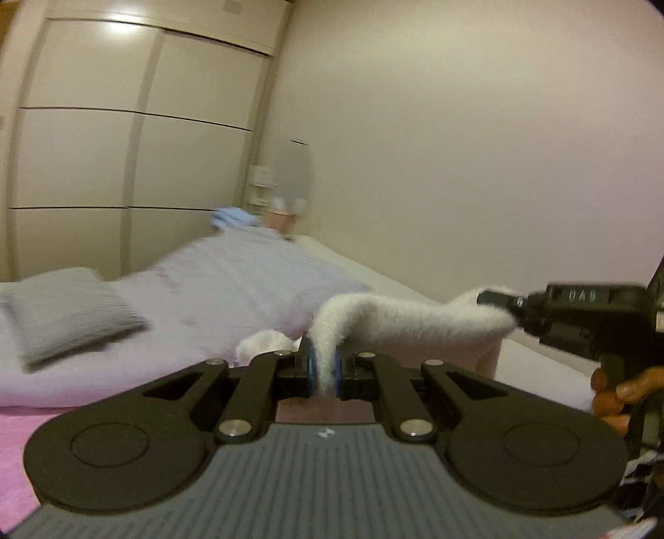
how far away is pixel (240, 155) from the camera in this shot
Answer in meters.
1.853 m

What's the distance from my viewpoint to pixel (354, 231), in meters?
1.387 m

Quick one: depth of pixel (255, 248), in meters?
1.234 m

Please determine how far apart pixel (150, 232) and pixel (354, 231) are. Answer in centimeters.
122.1 cm

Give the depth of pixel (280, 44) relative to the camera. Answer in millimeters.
1708 mm

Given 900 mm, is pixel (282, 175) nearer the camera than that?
No

